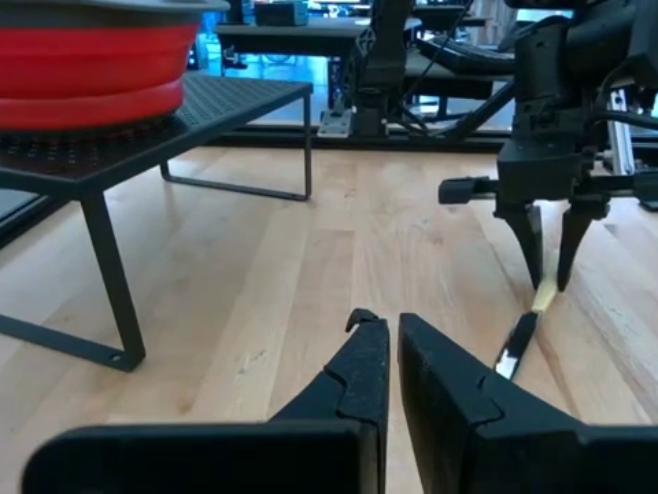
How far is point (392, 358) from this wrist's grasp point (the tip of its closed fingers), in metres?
0.21

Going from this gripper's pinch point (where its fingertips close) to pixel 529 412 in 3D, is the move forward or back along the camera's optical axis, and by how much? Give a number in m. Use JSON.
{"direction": "back", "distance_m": 0.050}

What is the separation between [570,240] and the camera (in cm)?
35.4

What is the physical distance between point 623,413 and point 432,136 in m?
0.54

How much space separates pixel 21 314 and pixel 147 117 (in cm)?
19.4

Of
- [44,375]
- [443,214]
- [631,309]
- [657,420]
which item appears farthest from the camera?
[443,214]

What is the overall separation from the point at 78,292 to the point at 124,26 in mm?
233

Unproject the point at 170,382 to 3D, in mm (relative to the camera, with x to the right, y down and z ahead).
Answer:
(-104, 89, 294)

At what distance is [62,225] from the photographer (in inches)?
19.42

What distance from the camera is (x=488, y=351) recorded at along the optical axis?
315 mm

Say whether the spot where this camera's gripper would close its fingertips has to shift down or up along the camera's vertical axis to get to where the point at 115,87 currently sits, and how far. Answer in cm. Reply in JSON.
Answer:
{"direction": "up", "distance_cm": 11.7}

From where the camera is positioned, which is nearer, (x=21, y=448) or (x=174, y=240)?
(x=21, y=448)

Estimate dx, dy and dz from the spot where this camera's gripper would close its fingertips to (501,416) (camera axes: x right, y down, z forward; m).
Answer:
(0.008, 0.003, -0.050)

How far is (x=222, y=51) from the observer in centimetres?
130.0

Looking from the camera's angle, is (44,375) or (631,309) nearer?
(44,375)

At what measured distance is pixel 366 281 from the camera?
15.55 inches

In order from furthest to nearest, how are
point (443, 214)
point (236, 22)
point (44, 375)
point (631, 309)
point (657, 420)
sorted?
point (236, 22) → point (443, 214) → point (631, 309) → point (44, 375) → point (657, 420)

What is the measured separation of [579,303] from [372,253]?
0.620 ft

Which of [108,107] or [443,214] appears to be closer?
[108,107]

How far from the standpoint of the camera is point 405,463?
23.9cm

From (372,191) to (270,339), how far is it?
29.9 centimetres

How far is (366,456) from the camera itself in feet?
0.13

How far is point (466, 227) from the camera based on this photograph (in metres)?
0.49

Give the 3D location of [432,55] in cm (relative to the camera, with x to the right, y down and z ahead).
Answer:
(27.6, -50.8, 117.1)

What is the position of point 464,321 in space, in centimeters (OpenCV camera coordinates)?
(10.7, 5.9, 34.5)

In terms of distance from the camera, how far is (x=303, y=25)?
1.21 metres

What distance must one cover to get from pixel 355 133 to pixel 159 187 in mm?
324
